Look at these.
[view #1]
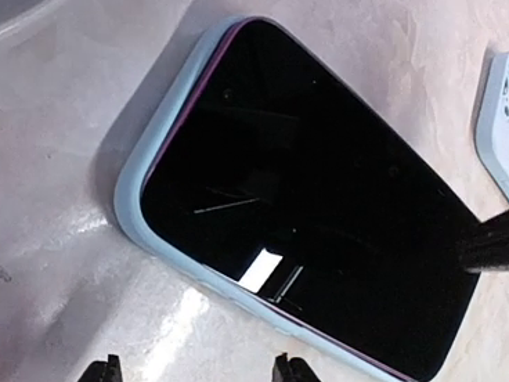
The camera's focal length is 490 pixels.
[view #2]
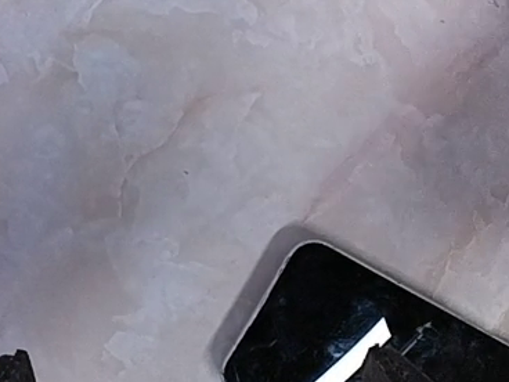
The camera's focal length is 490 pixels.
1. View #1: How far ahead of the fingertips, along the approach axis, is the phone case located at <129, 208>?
3.7 cm
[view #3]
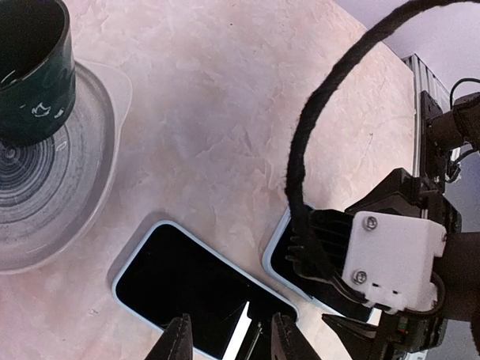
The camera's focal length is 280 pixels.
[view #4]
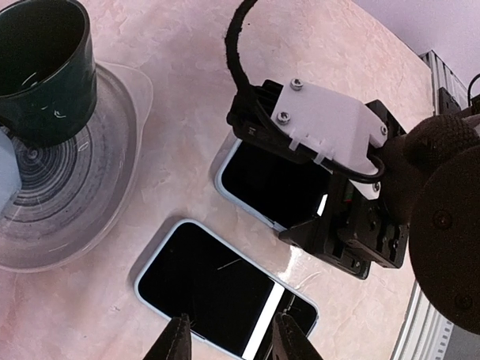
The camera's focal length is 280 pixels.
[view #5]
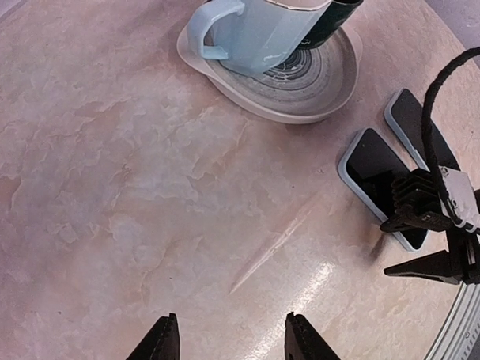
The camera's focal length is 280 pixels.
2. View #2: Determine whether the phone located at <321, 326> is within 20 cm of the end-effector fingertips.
Yep
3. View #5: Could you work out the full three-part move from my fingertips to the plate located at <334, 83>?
11.7 cm right, 7.1 cm up, 23.9 cm forward
